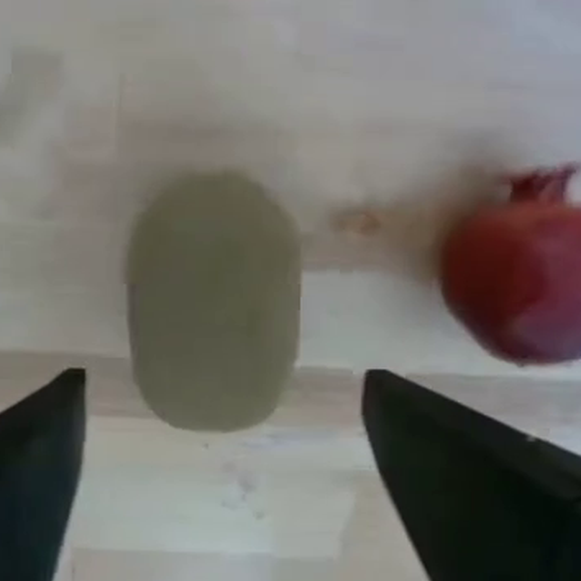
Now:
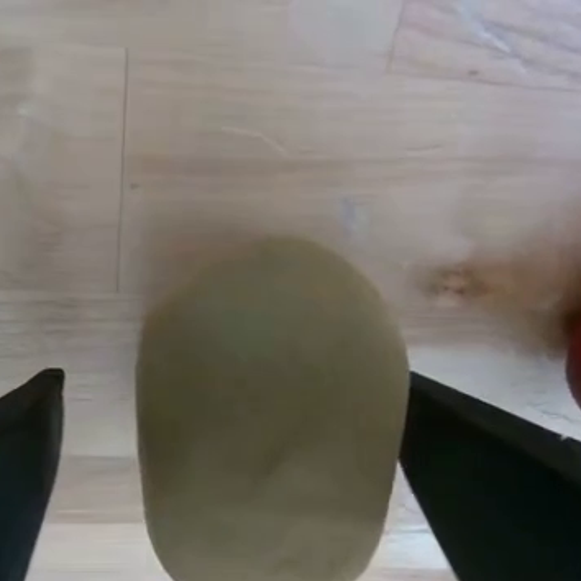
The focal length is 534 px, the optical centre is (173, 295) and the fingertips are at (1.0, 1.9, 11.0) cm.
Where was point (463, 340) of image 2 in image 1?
[364, 267]
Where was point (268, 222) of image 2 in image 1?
[221, 169]
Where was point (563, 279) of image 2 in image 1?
[433, 220]
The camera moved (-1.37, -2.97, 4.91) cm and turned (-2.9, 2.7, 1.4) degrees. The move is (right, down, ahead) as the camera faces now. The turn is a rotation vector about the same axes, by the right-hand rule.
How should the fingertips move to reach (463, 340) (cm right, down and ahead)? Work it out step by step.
In image 1: (364, 267)
Lens distortion: small
Corrected for the turn = (364, 267) rotated by (2.9, -2.7, -1.4) degrees = (336, 236)
Shift in x = 336 - 463 = -127 px
Pixels from centre = 336 - 173 = 163 px
Depth = (focal length * move right - pixels from centre * move ahead) / shift = (534 * (-1.37) - 163 * 4.91) / (-127) = (-731.58 - 800.33) / (-127) = -1531.91 / (-127) = 12.1 cm
Right of the camera = (x - centre x) * depth / focal length = (463 - 173) * 12.1 / 534 = 6.6 cm
Down from the camera = (y - centre y) * depth / focal length = (340 - 295) * 12.1 / 534 = 1.0 cm
From the fingertips = (right, down, depth) - fingertips = (6.6, 1.0, 12.1) - (1.0, 1.9, 11.0) = (5.6, -0.9, 1.1) cm
Between the fingers? no
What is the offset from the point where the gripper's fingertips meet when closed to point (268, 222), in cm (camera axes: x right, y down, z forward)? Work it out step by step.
In image 1: (221, 169)
Lens distortion: small
Corrected for the turn = (221, 169) rotated by (2.9, -2.7, -1.4) degrees = (193, 140)
Shift in y = 140 - 222 = -82 px
Pixels from centre = 140 - 295 = -155 px
Depth = (focal length * move down - pixels from centre * move ahead) / shift = (534 * (-2.97) - (-155) * 4.91) / (-82) = (-1585.98 - (-761.05)) / (-82) = -824.93 / (-82) = 10.1 cm
Right of the camera = (x - centre x) * depth / focal length = (268 - 173) * 10.1 / 534 = 1.8 cm
Down from the camera = (y - centre y) * depth / focal length = (222 - 295) * 10.1 / 534 = -1.4 cm
From the fingertips = (right, down, depth) - fingertips = (1.8, -1.4, 10.1) - (1.0, 1.9, 11.0) = (0.8, -3.3, -0.9) cm
Between the fingers? no
